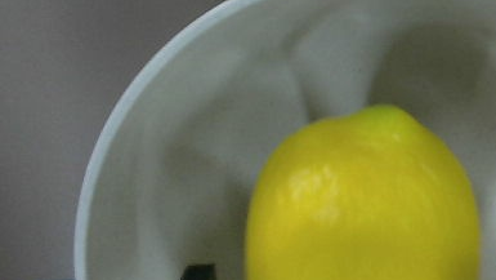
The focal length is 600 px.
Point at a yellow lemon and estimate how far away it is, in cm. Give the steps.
Position in the image: (365, 232)
Opposite edges: (246, 243), (479, 243)
Apparent size = 479 - 246 = 233 px
Physical size ~ 6.5 cm
Distance from the camera = focal length * physical size / apparent size = 600 * 6.5 / 233 = 16.7 cm
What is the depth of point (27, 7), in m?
0.216
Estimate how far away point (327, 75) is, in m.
0.210
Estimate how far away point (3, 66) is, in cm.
21.9
